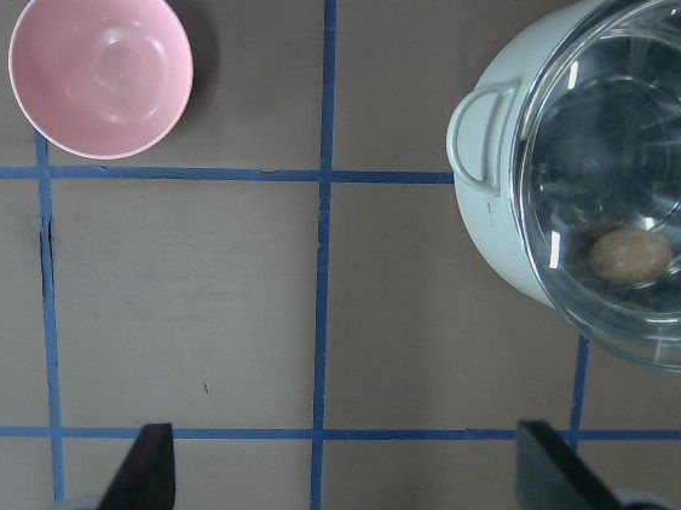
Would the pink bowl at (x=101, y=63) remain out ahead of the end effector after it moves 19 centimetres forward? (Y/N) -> Y
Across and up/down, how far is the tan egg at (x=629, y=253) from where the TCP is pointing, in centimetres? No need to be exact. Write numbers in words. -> right by twenty-four centimetres, up by one centimetre
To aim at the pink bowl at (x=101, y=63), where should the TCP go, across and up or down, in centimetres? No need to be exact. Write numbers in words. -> left by seventeen centimetres, up by sixteen centimetres
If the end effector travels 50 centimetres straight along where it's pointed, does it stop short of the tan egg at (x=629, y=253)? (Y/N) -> N
